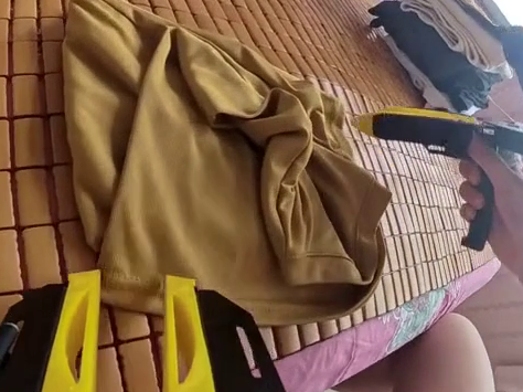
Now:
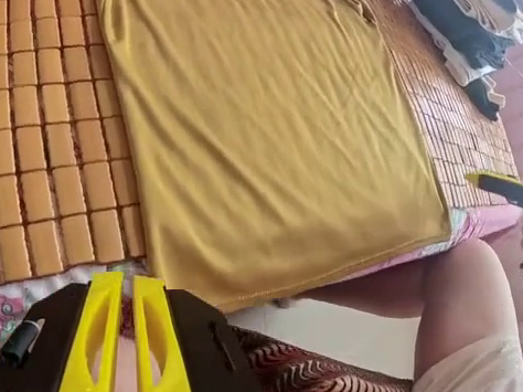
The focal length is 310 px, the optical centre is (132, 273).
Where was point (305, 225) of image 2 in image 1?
hidden
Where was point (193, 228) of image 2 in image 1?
out of view
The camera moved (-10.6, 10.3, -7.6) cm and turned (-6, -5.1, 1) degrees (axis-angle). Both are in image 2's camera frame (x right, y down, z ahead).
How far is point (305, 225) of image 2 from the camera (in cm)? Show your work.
Same point in image 1: hidden, so can't triangulate
Depth by eye ~ 29.4 cm
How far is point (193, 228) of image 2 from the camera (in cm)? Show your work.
Same point in image 1: out of view, so can't triangulate
Depth by eye ~ 26.8 cm
